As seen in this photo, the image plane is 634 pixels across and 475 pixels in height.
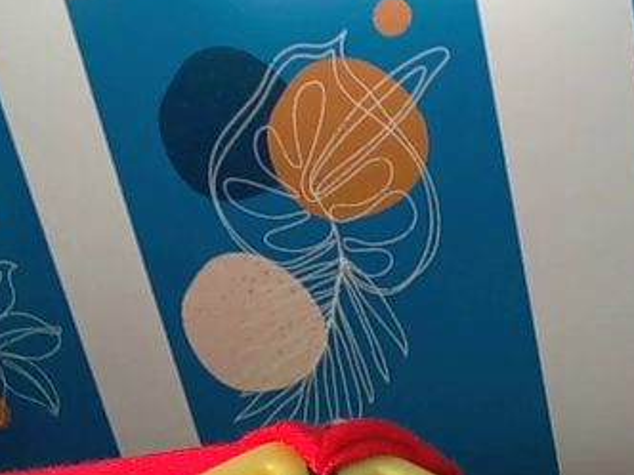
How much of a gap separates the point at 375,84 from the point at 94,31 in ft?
1.00

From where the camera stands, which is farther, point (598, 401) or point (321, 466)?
point (598, 401)

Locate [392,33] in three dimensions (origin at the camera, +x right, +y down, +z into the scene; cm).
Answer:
(6.9, -18.7, 68.0)

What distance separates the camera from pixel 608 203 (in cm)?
67.2

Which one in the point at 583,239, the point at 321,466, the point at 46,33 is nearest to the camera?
the point at 321,466

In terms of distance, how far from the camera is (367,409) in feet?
2.72

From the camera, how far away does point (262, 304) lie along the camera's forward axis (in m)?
0.82

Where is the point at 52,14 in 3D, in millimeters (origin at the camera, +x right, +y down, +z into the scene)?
(-279, -236, 783)

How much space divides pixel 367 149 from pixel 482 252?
0.15 metres

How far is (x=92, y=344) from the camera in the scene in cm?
92.3

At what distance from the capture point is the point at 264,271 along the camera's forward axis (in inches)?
31.88

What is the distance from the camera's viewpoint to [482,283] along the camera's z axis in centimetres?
73.6

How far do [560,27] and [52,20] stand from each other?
20.24 inches

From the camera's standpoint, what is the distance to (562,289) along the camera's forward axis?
0.71 metres

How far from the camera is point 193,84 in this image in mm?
760

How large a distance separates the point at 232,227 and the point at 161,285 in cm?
12.2

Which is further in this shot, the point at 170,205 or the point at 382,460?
the point at 170,205

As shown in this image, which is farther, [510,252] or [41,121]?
[41,121]

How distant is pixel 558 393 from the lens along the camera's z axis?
75.0 cm

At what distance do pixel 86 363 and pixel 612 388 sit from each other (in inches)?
23.96

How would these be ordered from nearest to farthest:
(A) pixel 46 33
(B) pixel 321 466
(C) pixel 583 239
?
(B) pixel 321 466 → (C) pixel 583 239 → (A) pixel 46 33

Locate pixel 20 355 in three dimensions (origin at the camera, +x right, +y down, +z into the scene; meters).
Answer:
(-0.383, 0.152, 0.969)
